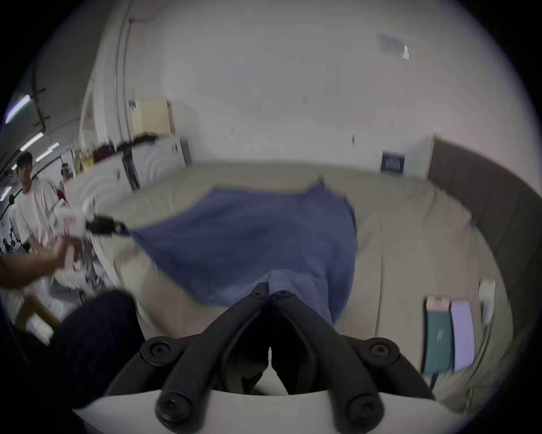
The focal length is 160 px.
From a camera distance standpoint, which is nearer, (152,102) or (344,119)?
(344,119)

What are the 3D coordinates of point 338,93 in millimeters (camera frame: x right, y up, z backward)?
(455, 832, -810)

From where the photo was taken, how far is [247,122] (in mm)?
1146

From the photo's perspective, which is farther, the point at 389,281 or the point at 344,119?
the point at 344,119

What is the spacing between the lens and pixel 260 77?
902 mm

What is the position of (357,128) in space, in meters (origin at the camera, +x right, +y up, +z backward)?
(0.601, 0.614, -0.898)

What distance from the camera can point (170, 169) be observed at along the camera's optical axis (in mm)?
1406

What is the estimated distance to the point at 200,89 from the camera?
107.0 centimetres

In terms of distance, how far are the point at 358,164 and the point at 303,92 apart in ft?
2.161

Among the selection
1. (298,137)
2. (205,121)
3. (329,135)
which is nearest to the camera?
(329,135)

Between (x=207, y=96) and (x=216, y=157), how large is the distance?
0.601 meters

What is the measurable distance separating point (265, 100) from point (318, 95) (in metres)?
0.391

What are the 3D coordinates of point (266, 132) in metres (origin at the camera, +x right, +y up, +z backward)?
(-0.040, 0.667, -1.149)

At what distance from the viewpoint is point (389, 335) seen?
0.520 ft

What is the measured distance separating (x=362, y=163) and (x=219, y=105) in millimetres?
1261

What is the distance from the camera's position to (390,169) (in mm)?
945

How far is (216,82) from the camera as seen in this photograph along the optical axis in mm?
1004

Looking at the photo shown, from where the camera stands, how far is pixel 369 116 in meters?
0.814

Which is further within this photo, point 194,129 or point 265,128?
point 194,129

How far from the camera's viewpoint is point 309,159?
1155 millimetres

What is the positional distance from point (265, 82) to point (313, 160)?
70.9cm

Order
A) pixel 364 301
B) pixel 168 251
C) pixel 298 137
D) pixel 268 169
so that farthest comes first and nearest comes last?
1. pixel 298 137
2. pixel 268 169
3. pixel 168 251
4. pixel 364 301

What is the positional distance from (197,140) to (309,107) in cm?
111.5
